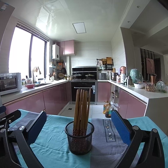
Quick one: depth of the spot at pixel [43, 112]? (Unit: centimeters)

about 9.4 cm

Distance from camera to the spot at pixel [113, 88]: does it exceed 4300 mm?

no

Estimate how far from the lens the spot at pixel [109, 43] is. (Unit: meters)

about 2.721 m

